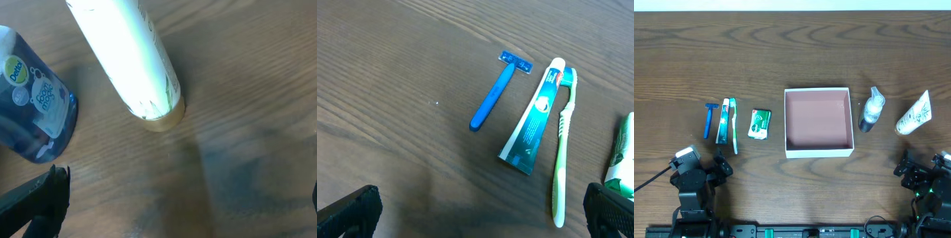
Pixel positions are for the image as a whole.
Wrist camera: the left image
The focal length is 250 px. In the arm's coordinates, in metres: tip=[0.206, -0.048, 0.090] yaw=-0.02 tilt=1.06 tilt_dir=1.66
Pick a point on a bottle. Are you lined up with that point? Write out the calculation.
Bottle: pixel (16, 107)
Going straight down, the gripper lands at: (217, 230)
Gap right in the picture ~ -0.140 m
Gap up in the picture ~ 0.074 m
Picture right, in the arm's axes = (cos(yaw), sin(yaw)) = (cos(-0.02), sin(-0.02)) = (1.000, -0.020)
Picture up, in the arm's axes = (-sin(yaw), cos(yaw)) = (0.020, 1.000)
Move = gap right * picture right + gap up * picture up = -0.140 * (1.000, -0.020) + 0.074 * (0.020, 1.000) = (-0.139, 0.077) m
New position = tip + move = (0.206, -0.048) + (-0.139, 0.077) = (0.067, 0.029) m
Distance to move = sqrt((-0.139)**2 + 0.077**2) = 0.159 m
Lined up (within 0.02 m)? 0.159 >= 0.02, so no
